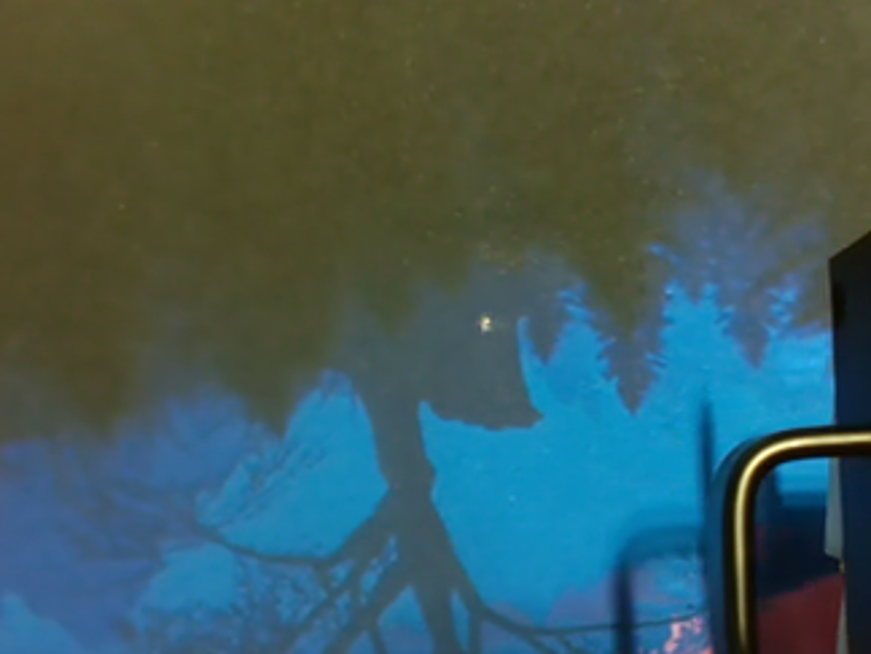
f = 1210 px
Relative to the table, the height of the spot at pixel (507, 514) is 0.0 cm.
